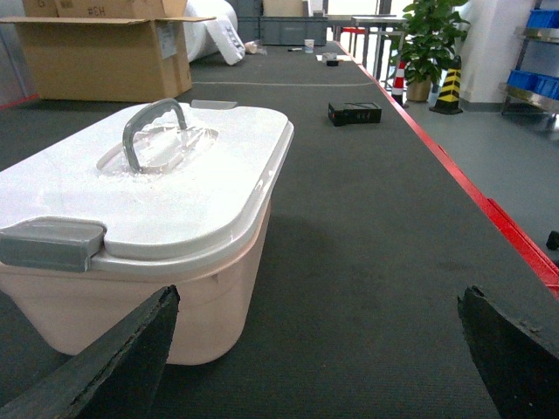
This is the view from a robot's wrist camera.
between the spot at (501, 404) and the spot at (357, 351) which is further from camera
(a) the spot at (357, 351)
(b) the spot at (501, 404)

a

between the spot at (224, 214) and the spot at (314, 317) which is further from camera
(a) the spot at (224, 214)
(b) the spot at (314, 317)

b

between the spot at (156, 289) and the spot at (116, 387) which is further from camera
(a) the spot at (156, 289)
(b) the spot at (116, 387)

a

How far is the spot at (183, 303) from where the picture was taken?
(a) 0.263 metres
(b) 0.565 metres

a

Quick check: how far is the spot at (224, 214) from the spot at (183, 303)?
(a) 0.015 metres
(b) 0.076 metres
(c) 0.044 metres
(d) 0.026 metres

b

